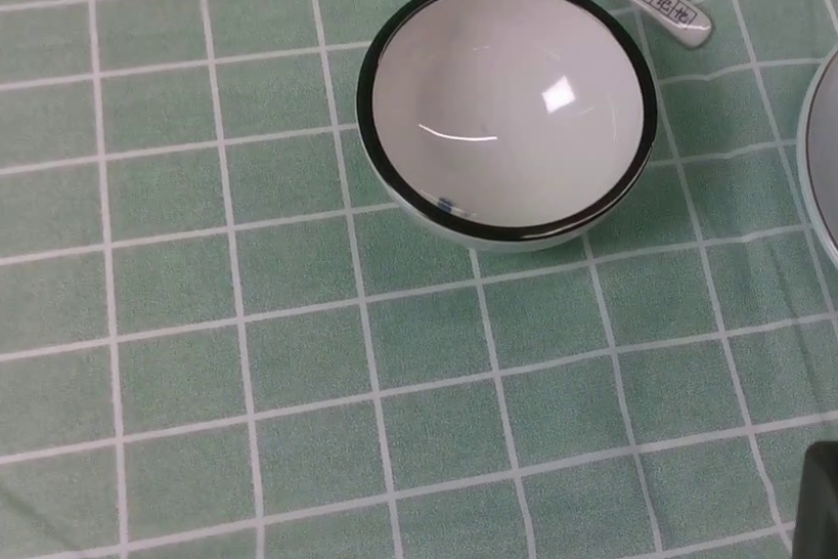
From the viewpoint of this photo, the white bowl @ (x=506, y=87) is 38 cm away.
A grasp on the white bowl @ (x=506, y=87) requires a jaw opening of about 11 cm.
